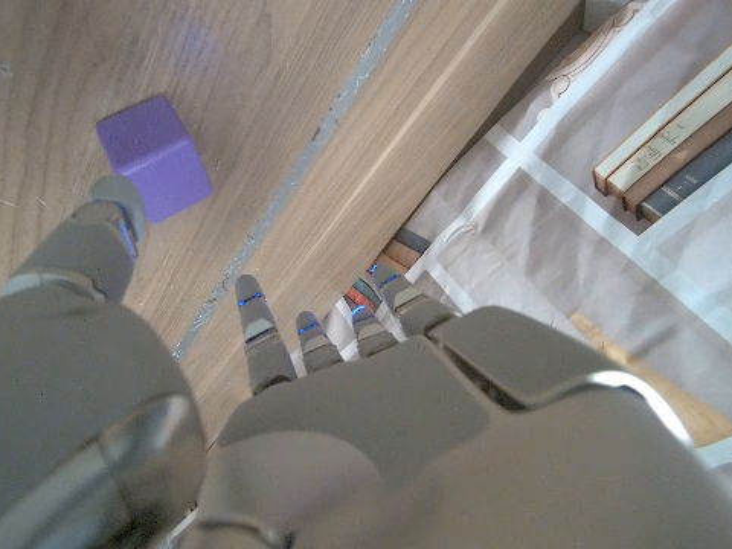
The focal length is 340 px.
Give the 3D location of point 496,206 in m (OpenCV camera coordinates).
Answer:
(0.153, -0.075, 0.441)

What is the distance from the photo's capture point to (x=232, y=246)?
0.31m

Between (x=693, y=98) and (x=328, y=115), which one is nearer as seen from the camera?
(x=328, y=115)

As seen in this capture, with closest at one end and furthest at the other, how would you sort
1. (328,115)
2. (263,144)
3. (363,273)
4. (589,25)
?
(263,144)
(328,115)
(589,25)
(363,273)

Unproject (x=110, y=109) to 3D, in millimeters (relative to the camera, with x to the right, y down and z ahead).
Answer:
(-136, -81, 166)

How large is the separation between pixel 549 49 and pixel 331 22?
0.31 meters

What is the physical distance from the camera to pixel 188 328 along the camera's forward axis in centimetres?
35.5

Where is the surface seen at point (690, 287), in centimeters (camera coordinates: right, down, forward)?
(29.3, 1.2, 35.8)

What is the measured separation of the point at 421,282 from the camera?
490 mm

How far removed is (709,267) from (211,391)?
60.5 centimetres

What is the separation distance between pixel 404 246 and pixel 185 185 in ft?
1.19

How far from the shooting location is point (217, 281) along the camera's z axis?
1.080ft

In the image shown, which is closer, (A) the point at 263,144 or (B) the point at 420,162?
(A) the point at 263,144

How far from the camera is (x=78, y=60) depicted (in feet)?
0.47

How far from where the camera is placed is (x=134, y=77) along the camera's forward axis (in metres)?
0.16

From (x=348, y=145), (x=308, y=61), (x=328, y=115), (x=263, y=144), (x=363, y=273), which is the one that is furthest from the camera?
(x=363, y=273)

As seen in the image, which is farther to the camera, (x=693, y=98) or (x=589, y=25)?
(x=589, y=25)

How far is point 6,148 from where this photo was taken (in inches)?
5.79

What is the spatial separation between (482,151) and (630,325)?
0.23m

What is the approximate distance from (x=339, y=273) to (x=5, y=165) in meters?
0.38

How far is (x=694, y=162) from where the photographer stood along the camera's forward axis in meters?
0.35

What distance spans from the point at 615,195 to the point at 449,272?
0.18 meters

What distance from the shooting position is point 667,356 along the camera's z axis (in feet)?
1.21
